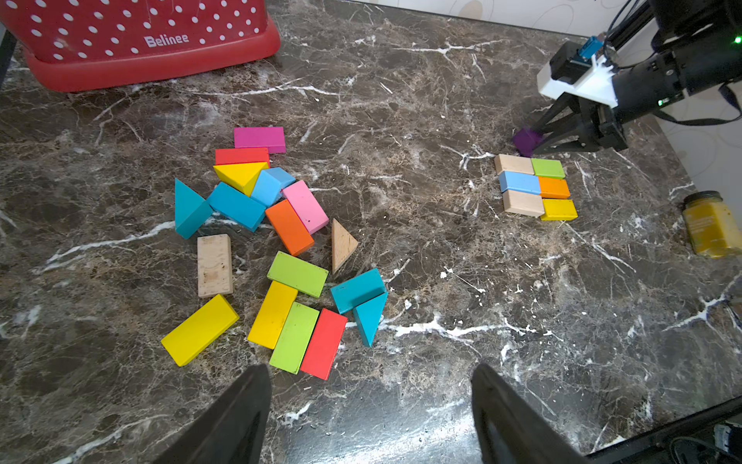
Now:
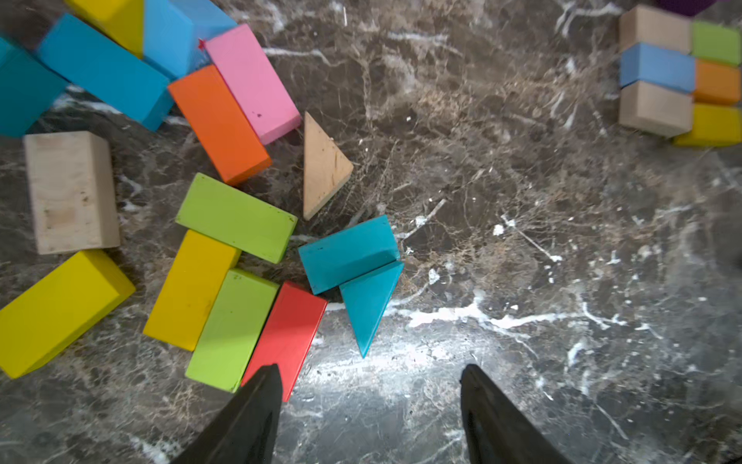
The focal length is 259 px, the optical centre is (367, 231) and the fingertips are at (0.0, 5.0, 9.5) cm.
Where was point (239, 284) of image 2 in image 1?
[299, 309]
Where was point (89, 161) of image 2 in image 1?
[226, 248]
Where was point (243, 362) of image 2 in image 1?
[300, 357]
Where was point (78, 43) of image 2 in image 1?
[225, 194]
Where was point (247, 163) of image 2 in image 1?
[303, 245]
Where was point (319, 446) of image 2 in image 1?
[345, 419]
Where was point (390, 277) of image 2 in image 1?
[381, 300]
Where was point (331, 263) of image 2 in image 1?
[348, 296]
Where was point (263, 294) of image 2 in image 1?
[312, 314]
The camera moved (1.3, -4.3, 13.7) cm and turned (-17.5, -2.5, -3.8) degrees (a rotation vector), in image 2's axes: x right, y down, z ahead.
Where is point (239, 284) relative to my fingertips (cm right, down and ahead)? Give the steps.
Match in image 1: (299, 309)
Lens distortion: small
Corrected for the turn = (299, 309) rotated by (17.5, 2.5, 3.8) degrees = (311, 223)
Parallax in x = 311 − 239 = 72 px
Pixels from centre = 311 − 367 = -56 px
Depth = (focal length × move right − pixels from centre × move ahead) ÷ parallax = (259 × 1.3 − (-56) × 13.7) ÷ 72 = (336.7 − (-767.2)) ÷ 72 = 1103.9 ÷ 72 = 15.3 cm
Right of the camera ≈ -7.5 cm
Down from the camera ≈ 2.9 cm
From the fingertips = (right, down, depth) − fingertips = (-7.5, 2.9, 15.3) − (0.0, 5.0, 9.5) = (-7.5, -2.1, 5.8) cm
Is that point where the fingertips would close? no
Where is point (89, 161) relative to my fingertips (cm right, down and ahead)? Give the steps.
Match in image 1: (226, 248)
Lens distortion: small
Corrected for the turn = (226, 248) rotated by (17.5, 2.5, 3.8) degrees = (238, 159)
Parallax in x = 238 − 89 = 149 px
Pixels from centre = 238 − 367 = -129 px
Depth = (focal length × move right − pixels from centre × move ahead) ÷ parallax = (259 × 1.3 − (-129) × 13.7) ÷ 149 = (336.7 − (-1767.3)) ÷ 149 = 2104 ÷ 149 = 14.1 cm
Right of the camera = (x − centre x) × depth ÷ focal length = (89 − 367) × 14.1 ÷ 259 = -15.1 cm
Down from the camera = (y − centre y) × depth ÷ focal length = (161 − 231) × 14.1 ÷ 259 = -3.8 cm
From the fingertips = (right, down, depth) − fingertips = (-15.1, -3.8, 14.1) − (0.0, 5.0, 9.5) = (-15.1, -8.8, 4.6) cm
Is that point where the fingertips would close? no
